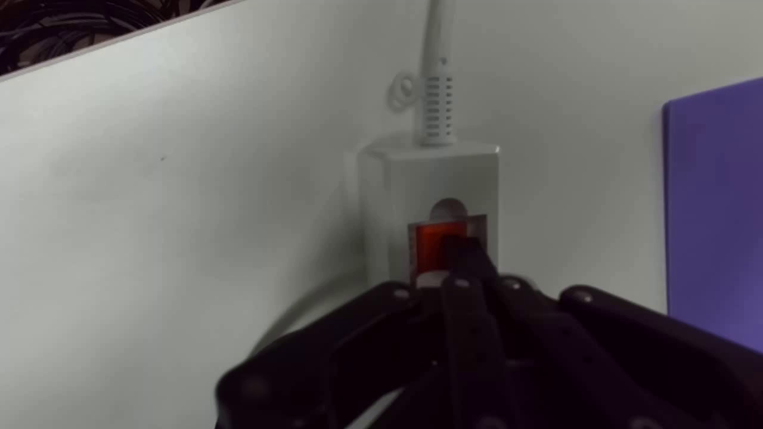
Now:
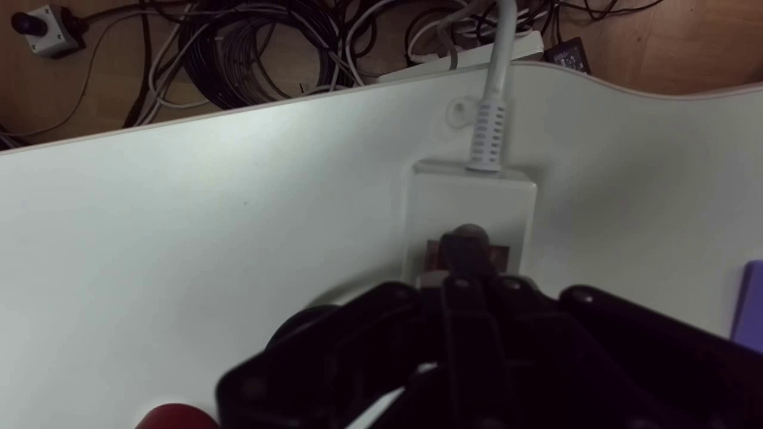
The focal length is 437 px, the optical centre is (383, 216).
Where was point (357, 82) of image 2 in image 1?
hidden
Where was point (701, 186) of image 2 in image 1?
[617, 45]
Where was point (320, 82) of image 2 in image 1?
hidden
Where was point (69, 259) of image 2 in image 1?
out of view
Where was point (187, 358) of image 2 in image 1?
[132, 386]
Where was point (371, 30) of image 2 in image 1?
hidden
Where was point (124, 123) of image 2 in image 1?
out of view
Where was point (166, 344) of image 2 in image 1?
[97, 377]
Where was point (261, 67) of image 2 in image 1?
hidden
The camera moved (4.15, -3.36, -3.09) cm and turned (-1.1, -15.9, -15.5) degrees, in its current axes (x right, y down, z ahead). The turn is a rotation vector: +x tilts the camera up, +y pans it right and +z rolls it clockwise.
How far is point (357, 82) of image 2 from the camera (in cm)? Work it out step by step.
Match in image 1: hidden, so can't triangulate
Depth ≈ 88.8 cm
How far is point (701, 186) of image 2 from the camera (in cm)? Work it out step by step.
Match in image 1: (617, 45)
Lens distortion: small
With the camera's turn undone = (617, 45) rotated by (1.1, 15.9, 15.5) degrees = (861, 97)
Parallax in x = 861 − 701 = 160 px
Pixels from centre = 861 − 383 = 478 px
Depth = (focal length × move right − pixels from centre × move ahead) ÷ parallax = (437 × 4.15 − 478 × (-3.09)) ÷ 160 = (1813.55 − (-1477.02)) ÷ 160 = 3290.57 ÷ 160 = 20.6 cm
